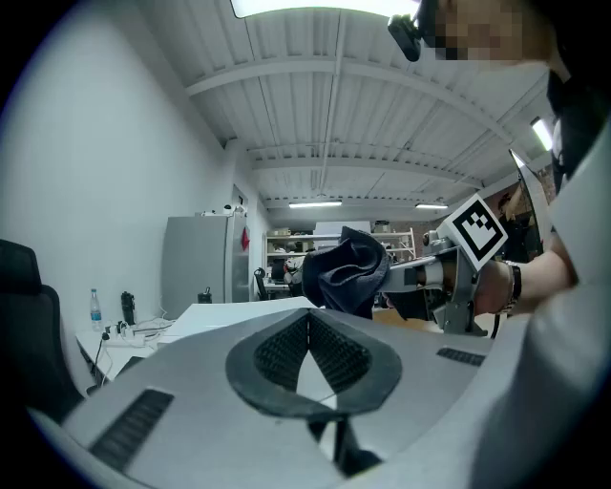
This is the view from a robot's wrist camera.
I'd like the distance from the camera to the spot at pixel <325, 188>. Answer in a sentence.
The spot at pixel <325, 188> sits about 3.30 metres away.

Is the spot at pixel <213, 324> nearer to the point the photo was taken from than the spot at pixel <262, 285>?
yes

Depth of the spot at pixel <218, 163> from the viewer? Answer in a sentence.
The camera is 1.56 metres from the spot at pixel <218, 163>.

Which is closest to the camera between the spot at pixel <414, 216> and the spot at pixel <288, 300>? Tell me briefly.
Should be the spot at pixel <288, 300>.

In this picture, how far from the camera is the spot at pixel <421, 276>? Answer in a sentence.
It's 0.14 metres away.

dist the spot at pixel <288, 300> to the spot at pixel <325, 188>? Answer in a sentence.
They're about 3.15 metres apart.

